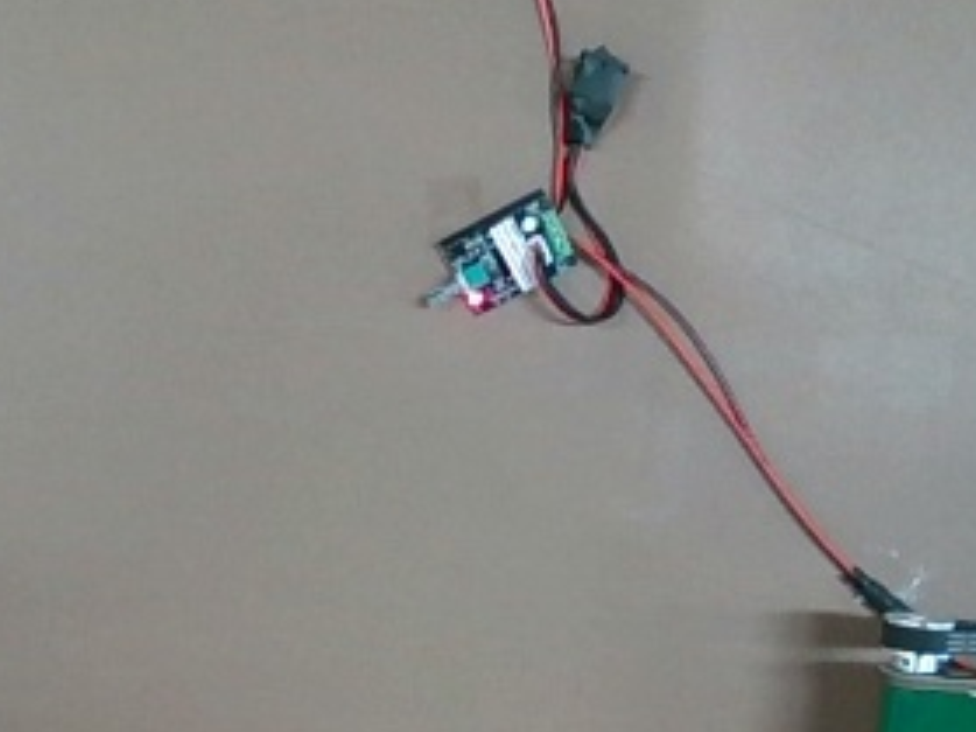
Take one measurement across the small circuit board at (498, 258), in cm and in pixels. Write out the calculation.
Actual size ≈ 6.3 cm
Edges: (428, 294), (563, 226)
Size in the image = √((563 - 428)² + (294 - 226)²) = 151 px
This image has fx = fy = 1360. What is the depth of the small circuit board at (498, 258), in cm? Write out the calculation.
Distance = focal length × actual size / size in the image = 1360 × 6.3 / 151 = 56.7 cm
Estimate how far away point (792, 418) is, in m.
0.589
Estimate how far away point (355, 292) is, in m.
0.576
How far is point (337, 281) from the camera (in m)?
0.575
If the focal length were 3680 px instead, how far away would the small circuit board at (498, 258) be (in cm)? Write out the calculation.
Distance = focal length × actual size / size in the image = 3680 × 6.3 / 151 = 153.5 cm
